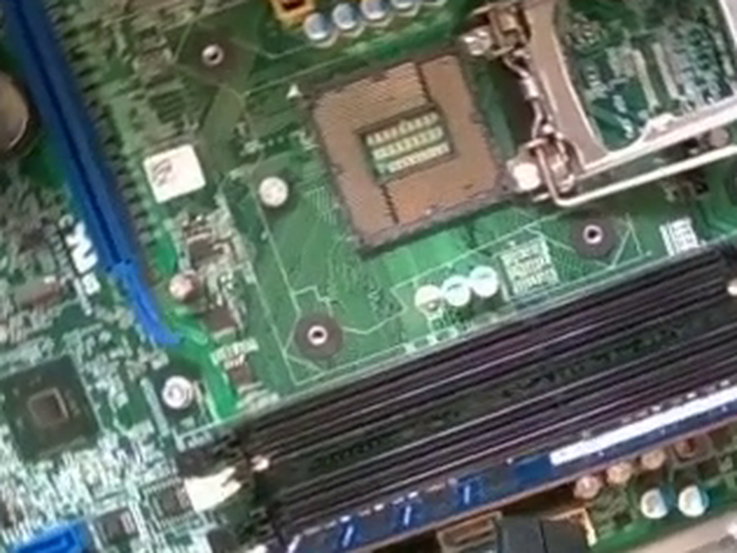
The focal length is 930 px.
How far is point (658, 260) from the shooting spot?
0.230 meters

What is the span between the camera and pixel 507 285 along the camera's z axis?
9.19 inches

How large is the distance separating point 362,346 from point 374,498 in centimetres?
3.8

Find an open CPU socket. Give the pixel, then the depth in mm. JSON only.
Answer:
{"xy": [626, 52], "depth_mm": 228}

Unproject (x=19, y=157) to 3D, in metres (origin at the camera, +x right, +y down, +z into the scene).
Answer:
(-0.086, -0.029, 0.241)

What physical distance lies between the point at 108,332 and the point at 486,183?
0.103m

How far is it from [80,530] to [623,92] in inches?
7.02

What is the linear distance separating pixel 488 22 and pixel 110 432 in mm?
141

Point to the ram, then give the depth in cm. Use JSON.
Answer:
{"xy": [546, 463], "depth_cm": 21.4}

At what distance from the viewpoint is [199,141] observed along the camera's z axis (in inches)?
9.36

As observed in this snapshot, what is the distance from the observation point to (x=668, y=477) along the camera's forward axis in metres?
0.231

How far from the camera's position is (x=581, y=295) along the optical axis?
229 millimetres

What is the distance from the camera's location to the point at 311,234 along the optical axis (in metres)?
0.237

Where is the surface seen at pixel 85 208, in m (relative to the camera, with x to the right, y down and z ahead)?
(-0.068, -0.016, 0.232)

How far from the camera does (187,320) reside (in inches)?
9.44

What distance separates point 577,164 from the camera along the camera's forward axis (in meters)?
0.228
